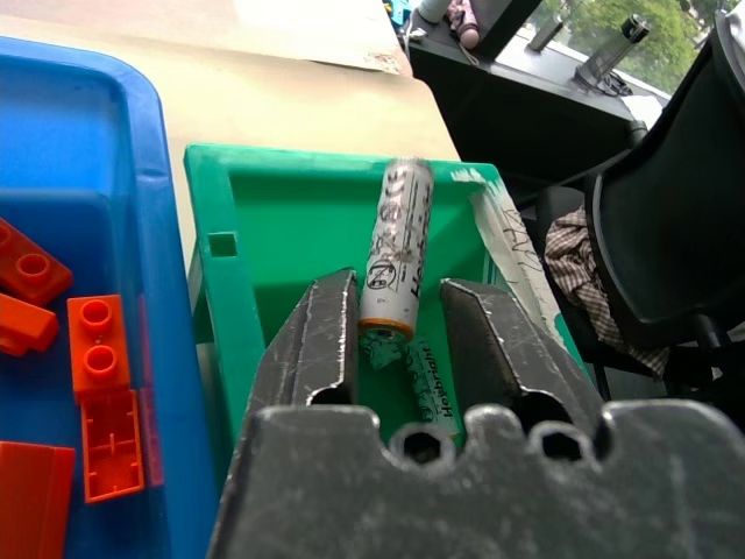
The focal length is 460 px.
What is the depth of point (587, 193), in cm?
93.1
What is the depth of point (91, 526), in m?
0.139
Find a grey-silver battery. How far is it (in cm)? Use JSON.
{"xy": [389, 305], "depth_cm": 9.7}
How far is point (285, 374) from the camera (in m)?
0.065
